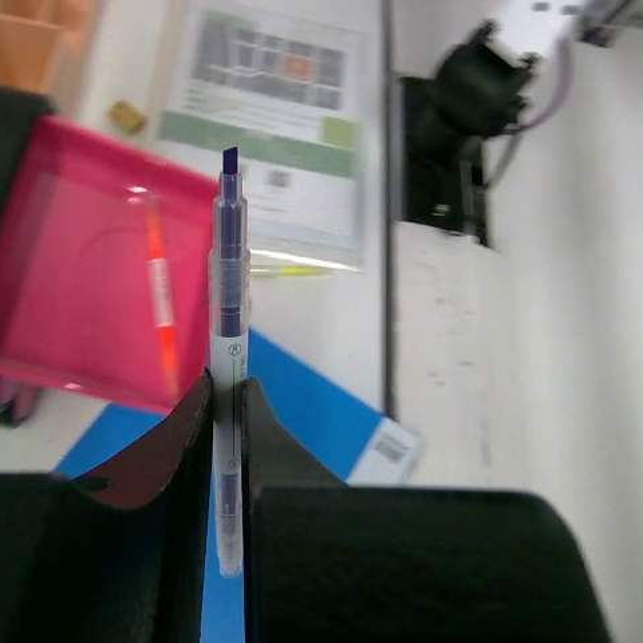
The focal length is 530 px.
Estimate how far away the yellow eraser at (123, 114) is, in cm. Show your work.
Real span ≈ 3.6 cm
Opposite edges: (112, 106), (140, 127)
Span in pixels = sqrt((140 - 112)^2 + (127 - 106)^2) = 35 px
Depth = focal length * real span / span in pixels = 530 * 3.6 / 35 = 54.5 cm
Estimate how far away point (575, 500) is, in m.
0.499
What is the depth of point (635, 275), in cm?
60.5
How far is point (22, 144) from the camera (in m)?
0.303
